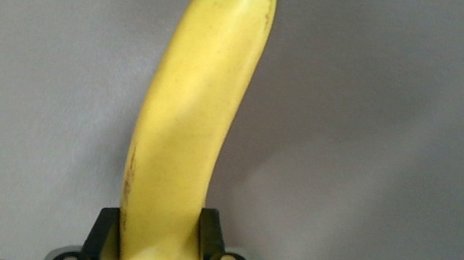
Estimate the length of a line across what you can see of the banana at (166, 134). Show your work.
True size ≈ 3.3 cm
Edges: (135, 126), (220, 148)
Size in pixels = √((220 - 135)² + (148 - 126)²) = 88 px
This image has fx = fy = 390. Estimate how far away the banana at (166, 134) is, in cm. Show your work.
Depth = focal length × true size / size in pixels = 390 × 3.3 / 88 = 14.6 cm
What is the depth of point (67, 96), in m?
0.21
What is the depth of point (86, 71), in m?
0.20
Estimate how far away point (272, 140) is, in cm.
20.2
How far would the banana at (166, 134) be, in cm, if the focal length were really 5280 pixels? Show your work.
Depth = focal length × true size / size in pixels = 5280 × 3.3 / 88 = 198.0 cm
